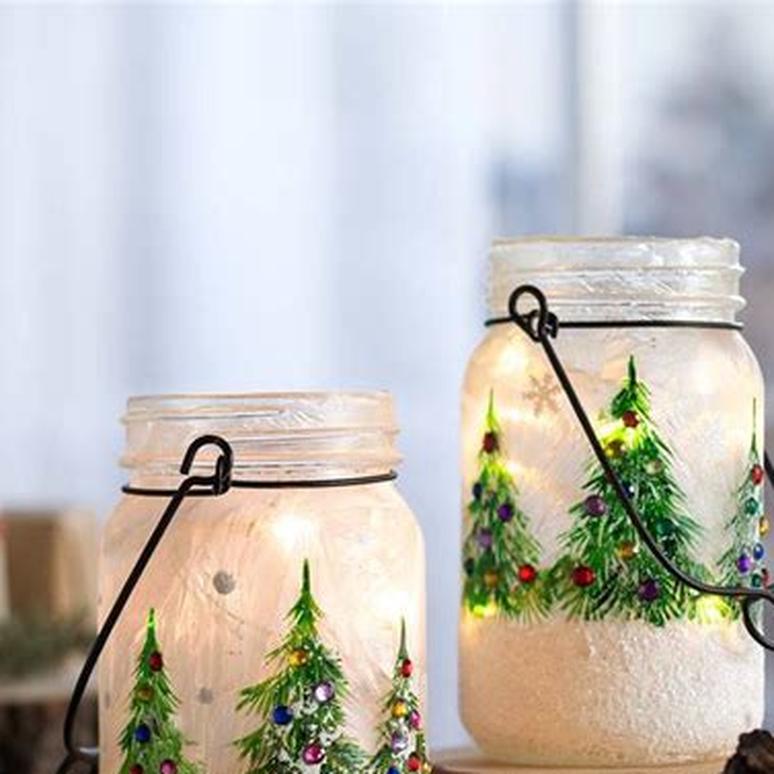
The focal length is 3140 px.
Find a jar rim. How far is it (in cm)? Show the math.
Pixel: (265, 430)
Opposite edges: (126, 430), (397, 432)
Size in the image = √((397 − 126)² + (432 − 430)²) = 271 px
Physical size ≈ 7.0 cm
Depth = focal length × physical size / size in the image = 3140 × 7.0 / 271 = 81.1 cm
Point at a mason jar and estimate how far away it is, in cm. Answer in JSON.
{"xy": [267, 690], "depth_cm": 80.1}
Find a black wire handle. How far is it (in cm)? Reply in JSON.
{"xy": [118, 608], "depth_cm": 81.1}
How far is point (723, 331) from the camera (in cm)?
88.4
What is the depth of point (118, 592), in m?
0.82
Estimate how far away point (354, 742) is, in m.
0.81
